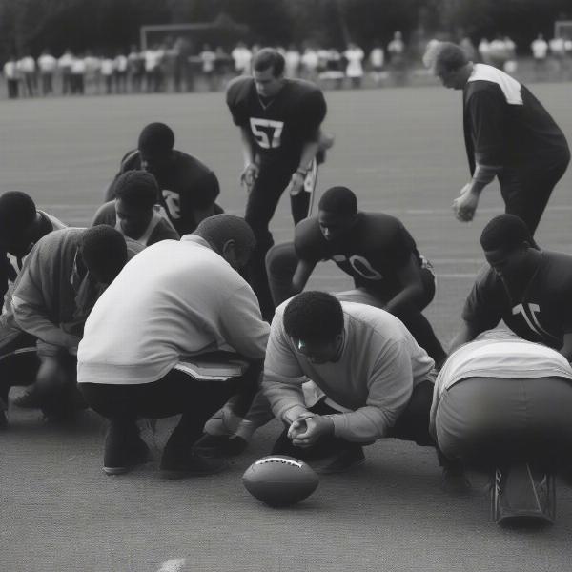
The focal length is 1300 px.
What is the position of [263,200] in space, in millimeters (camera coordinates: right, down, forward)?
(-187, -713, 10867)

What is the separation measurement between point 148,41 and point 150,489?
220 ft

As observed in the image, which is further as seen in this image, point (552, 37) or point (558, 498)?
point (552, 37)

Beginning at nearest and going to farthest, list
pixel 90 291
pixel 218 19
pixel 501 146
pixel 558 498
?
pixel 558 498
pixel 90 291
pixel 501 146
pixel 218 19

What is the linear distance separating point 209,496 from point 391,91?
49377 millimetres

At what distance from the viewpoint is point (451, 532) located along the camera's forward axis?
5.61 m

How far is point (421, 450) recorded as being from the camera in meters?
6.89

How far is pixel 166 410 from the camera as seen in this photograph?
6391mm

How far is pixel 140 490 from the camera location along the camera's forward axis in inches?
245

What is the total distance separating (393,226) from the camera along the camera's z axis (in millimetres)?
7945

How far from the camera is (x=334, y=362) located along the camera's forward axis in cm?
609

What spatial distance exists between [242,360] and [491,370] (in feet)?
4.67

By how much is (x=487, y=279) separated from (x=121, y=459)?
6.91ft

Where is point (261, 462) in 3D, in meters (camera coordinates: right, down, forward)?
(-0.11, 0.82, 6.03)

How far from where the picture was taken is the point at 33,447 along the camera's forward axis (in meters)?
6.98

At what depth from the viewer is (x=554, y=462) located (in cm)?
573

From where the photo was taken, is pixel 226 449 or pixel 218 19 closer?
pixel 226 449

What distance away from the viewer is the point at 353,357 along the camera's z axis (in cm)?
610

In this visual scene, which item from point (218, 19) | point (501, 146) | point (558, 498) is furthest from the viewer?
point (218, 19)

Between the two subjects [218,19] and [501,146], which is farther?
[218,19]

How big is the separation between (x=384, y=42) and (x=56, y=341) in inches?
2834

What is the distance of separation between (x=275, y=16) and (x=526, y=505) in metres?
75.3

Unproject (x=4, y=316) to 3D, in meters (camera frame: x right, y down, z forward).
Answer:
(-1.65, 0.18, 7.62)
